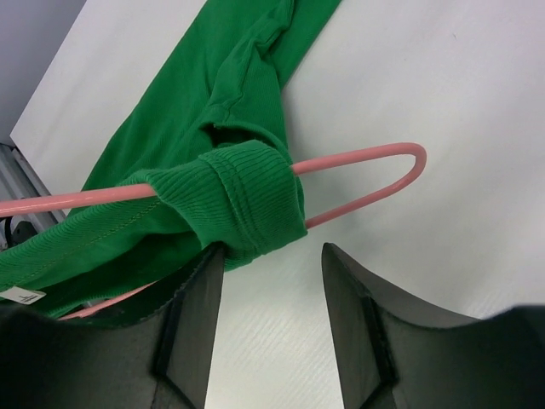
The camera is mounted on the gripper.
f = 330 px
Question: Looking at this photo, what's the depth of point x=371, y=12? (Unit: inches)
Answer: 10.8

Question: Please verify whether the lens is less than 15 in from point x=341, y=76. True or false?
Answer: true

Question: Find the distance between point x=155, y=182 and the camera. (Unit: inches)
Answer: 4.7

